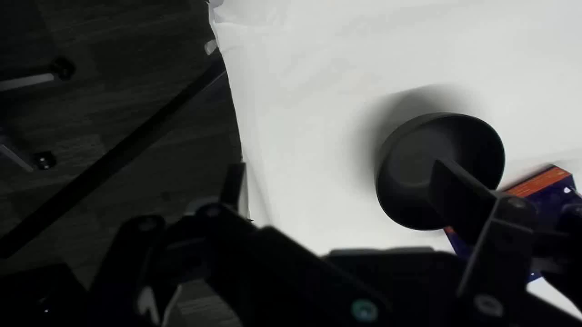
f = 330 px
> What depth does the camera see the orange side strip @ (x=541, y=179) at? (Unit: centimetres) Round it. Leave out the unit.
49
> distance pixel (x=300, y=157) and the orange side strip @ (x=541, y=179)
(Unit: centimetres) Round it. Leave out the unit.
35
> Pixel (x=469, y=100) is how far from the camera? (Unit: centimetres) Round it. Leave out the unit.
46
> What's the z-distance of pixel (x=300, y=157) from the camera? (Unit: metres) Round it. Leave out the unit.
0.48
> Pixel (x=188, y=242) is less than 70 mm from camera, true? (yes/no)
No
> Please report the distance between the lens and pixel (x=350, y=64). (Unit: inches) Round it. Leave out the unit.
17
